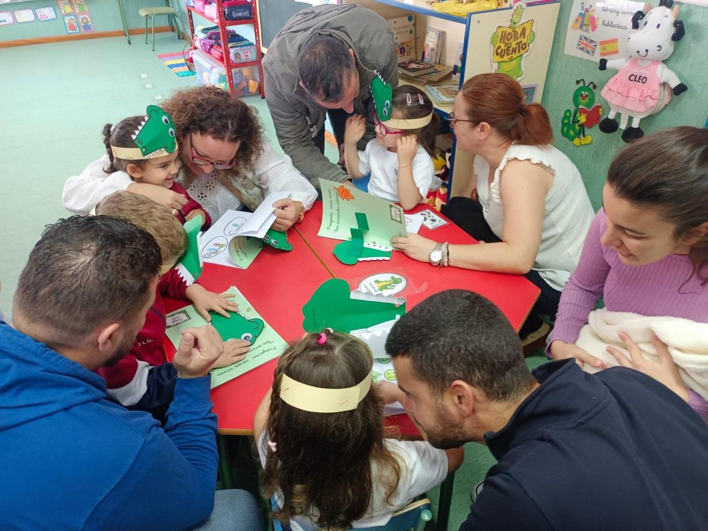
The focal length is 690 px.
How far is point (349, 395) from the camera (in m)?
1.120
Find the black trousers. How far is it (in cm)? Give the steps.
Location: (484, 232)
Opposite edges: (453, 198), (552, 320)
Size in pixels = √((552 - 453)² + (320 - 198)²) = 157 px
Real size ≈ 47.4 cm
Distance from the camera = focal length × real size / size in pixels = 690 × 47.4 / 157 = 208.3 cm
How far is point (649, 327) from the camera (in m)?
1.330
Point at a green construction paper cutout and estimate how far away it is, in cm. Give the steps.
Location: (345, 309)
Opposite edges: (302, 308), (405, 311)
Size in pixels = √((405 - 302)² + (311 - 308)²) = 103 px
Real size ≈ 21.5 cm
Distance from the camera = focal length × real size / size in pixels = 690 × 21.5 / 103 = 144.0 cm
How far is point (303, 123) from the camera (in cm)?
218.1
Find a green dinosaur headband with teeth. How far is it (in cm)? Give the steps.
Location: (151, 137)
Opposite edges: (122, 159), (172, 120)
Size in pixels = √((172 - 122)² + (159 - 120)²) = 63 px
Real size ≈ 14.8 cm
Distance from the camera = focal length × real size / size in pixels = 690 × 14.8 / 63 = 162.1 cm
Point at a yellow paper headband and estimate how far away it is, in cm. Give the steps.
Location: (323, 396)
Opposite edges: (280, 394), (364, 396)
Size in pixels = √((364 - 280)² + (396 - 394)²) = 84 px
Real size ≈ 13.6 cm
Distance from the camera = focal length × real size / size in pixels = 690 × 13.6 / 84 = 111.7 cm
